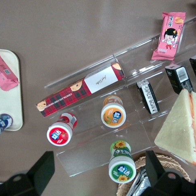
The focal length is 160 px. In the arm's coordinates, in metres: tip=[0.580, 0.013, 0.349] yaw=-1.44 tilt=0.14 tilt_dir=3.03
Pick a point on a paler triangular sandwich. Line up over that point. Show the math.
Paler triangular sandwich: at (187, 127)
Going straight down, the gripper lands at: (112, 86)
Offset right in the picture ≈ 0.148 m
Offset up in the picture ≈ -0.043 m
Picture right, in the arm's axes = (cos(yaw), sin(yaw)) = (cos(-1.44), sin(-1.44)) = (0.130, -0.991)
Picture up, in the arm's axes = (-sin(yaw), cos(yaw)) = (0.991, 0.130)
Move = offset right · picture right + offset up · picture up = 0.148 · (0.130, -0.991) + (-0.043) · (0.991, 0.130) = (-0.023, -0.152) m
Goal = tip + move = (0.580, 0.013) + (-0.023, -0.152) = (0.557, -0.139) m
Distance to move = √((-0.023)² + (-0.152)²) = 0.154 m
Already lined up (within 0.02 m)? 0.154 ≥ 0.02, so no
